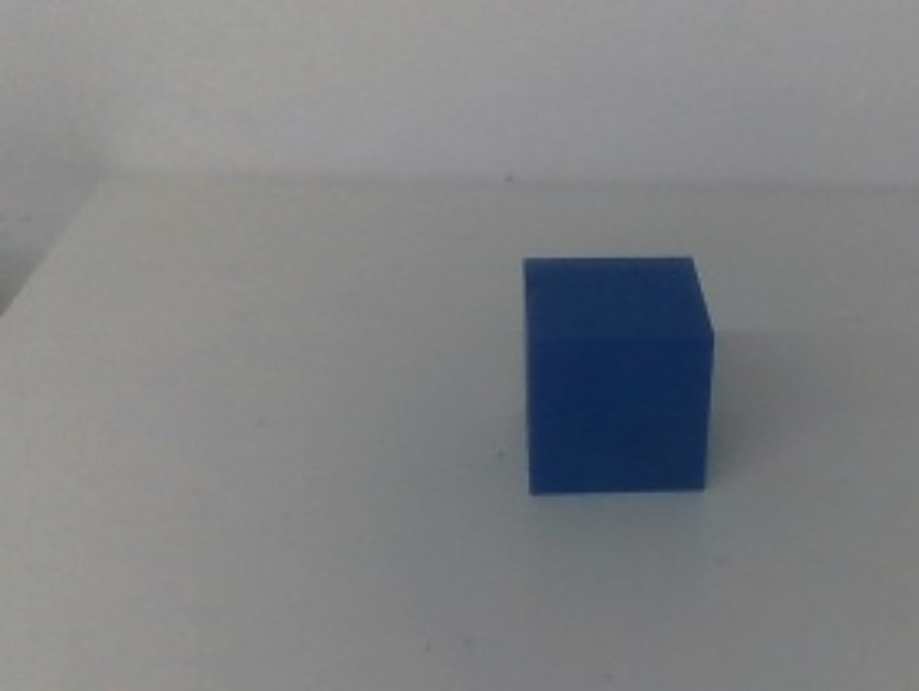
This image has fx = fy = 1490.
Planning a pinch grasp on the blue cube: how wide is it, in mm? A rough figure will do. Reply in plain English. The width across the blue cube works out to 51 millimeters.
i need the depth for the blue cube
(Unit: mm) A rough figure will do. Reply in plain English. The camera is separated from the blue cube by 409 millimeters.
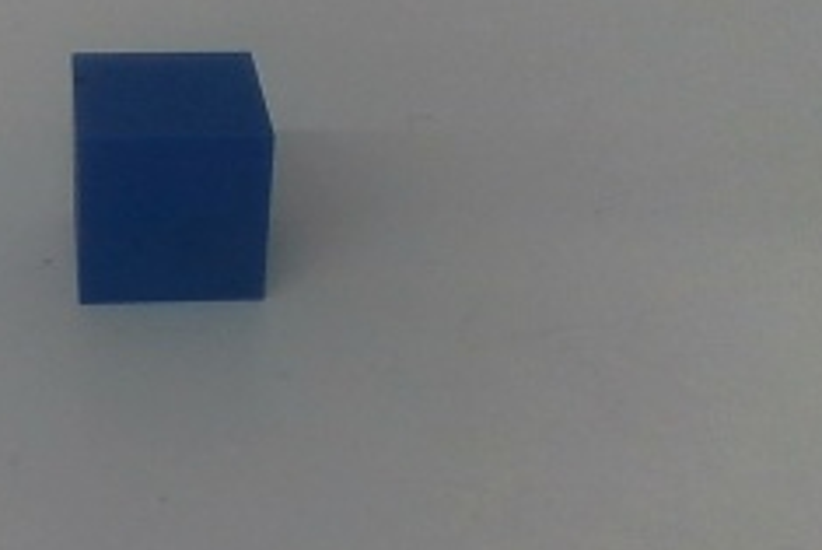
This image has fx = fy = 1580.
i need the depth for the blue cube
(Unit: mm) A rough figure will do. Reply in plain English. The camera is separated from the blue cube by 408 millimeters.
